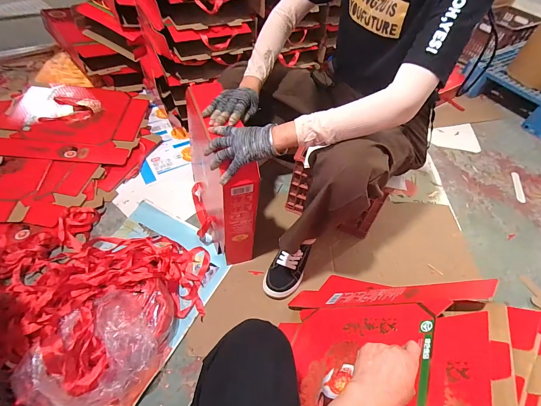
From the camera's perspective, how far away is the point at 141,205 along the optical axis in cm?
101.3

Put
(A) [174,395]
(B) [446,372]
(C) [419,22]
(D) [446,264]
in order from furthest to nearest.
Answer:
(D) [446,264], (A) [174,395], (C) [419,22], (B) [446,372]

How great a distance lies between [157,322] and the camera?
28.57 inches

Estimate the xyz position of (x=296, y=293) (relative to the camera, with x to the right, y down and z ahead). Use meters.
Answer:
(0.077, 0.271, 0.862)

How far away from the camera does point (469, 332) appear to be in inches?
16.65

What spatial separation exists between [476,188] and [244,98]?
1.089m

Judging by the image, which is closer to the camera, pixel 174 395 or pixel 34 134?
pixel 174 395

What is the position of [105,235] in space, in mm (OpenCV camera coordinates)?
(-542, 107, 948)

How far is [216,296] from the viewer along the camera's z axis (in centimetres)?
84.2

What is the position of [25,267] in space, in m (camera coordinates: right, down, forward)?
(-0.705, 0.187, 0.831)

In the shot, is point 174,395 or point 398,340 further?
point 174,395

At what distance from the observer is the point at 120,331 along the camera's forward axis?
26.78 inches

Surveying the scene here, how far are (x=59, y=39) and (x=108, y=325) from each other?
131.7 centimetres

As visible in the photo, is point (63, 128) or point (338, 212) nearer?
point (338, 212)

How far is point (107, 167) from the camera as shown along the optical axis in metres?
1.090

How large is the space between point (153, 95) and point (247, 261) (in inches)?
38.46

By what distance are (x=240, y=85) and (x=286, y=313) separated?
63.5 centimetres

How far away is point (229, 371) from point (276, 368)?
0.062m

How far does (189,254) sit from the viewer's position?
0.913m

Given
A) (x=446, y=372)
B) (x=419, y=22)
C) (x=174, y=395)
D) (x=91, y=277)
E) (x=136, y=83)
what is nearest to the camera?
(x=446, y=372)

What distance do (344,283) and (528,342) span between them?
42.1 cm

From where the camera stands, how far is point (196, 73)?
1.085 metres

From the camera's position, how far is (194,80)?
108.6 centimetres
